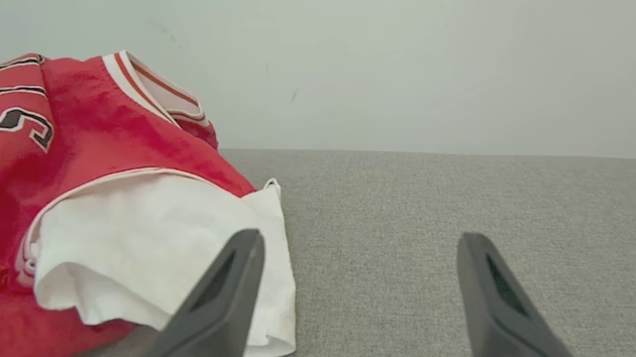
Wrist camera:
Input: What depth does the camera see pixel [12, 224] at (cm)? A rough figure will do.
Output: The camera is 24 cm from pixel [12, 224].
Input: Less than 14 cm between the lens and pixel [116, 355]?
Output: No
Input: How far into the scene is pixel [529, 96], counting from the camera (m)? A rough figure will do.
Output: Close to 0.59 m.
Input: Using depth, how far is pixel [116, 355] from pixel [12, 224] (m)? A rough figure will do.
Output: Roughly 0.08 m.
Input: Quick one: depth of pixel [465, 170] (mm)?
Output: Depth: 399 mm.
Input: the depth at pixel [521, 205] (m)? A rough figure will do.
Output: It's 0.34 m away.
